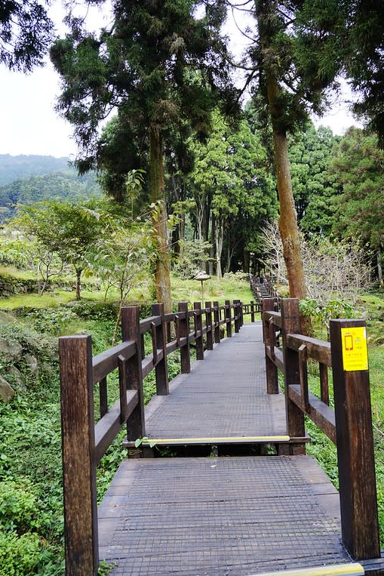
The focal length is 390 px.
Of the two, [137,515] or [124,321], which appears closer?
[137,515]

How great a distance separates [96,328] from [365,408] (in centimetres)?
815

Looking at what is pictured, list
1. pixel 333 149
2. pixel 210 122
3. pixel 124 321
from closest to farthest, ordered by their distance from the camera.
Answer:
pixel 124 321
pixel 210 122
pixel 333 149

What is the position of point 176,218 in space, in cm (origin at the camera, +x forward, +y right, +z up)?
(762, -29, 134)

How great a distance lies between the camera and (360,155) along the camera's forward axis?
19.7 meters

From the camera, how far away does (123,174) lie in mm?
10495

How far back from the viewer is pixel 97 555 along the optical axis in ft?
5.18

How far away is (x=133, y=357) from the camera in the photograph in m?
2.85

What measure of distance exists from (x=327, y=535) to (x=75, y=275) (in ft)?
37.0

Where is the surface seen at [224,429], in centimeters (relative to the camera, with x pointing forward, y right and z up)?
(305, 25, -109)

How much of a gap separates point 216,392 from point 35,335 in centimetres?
296

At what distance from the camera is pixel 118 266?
6897 millimetres

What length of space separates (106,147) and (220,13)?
13.9 ft

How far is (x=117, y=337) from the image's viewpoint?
362 inches

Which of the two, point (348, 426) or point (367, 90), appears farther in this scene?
point (367, 90)

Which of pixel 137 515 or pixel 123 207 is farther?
pixel 123 207

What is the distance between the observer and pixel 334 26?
4945 millimetres

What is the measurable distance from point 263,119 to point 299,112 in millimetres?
2652

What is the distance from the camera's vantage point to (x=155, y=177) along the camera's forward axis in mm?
9877

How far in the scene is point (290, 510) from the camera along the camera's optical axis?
201cm

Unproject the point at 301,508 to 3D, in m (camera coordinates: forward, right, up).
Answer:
(2.03, 0.56, -1.13)

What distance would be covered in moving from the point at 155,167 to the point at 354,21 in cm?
611

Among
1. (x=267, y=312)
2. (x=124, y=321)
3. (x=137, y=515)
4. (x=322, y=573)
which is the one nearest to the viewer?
(x=322, y=573)
